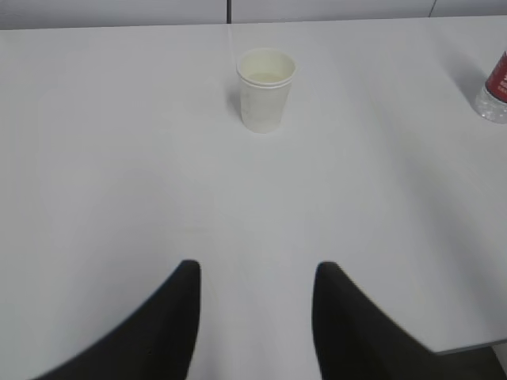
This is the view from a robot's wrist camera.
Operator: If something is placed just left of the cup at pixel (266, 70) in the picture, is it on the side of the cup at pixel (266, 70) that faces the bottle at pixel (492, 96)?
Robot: no
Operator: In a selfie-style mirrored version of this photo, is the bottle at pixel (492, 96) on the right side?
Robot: no
